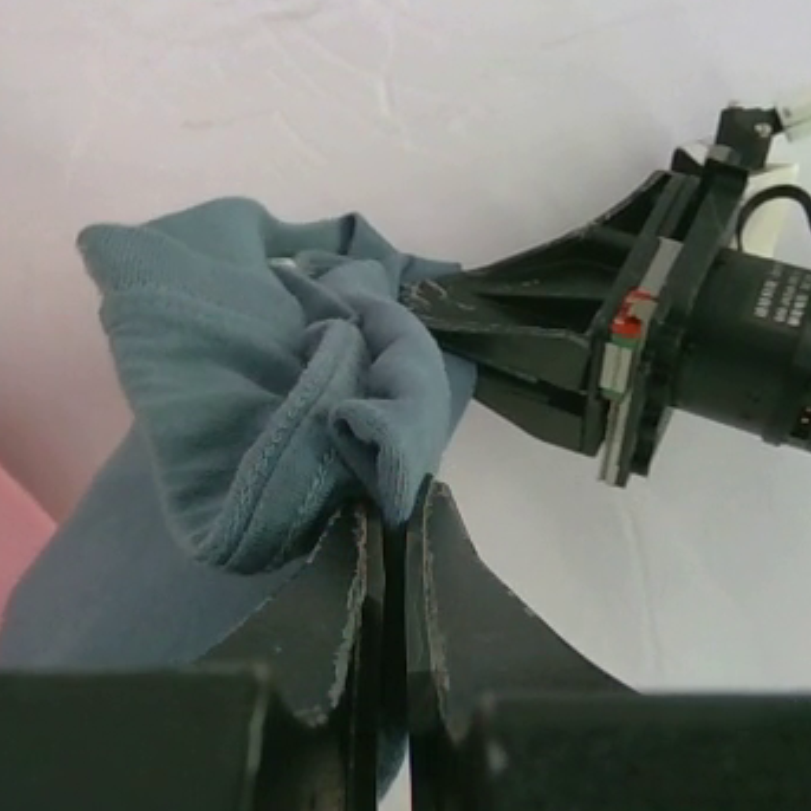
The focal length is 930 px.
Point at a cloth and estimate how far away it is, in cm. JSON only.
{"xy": [313, 403], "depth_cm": 13.7}
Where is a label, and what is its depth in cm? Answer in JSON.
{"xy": [781, 306], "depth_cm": 27.5}
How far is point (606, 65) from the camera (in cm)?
38.7
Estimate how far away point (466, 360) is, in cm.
30.8
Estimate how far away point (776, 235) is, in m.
0.36
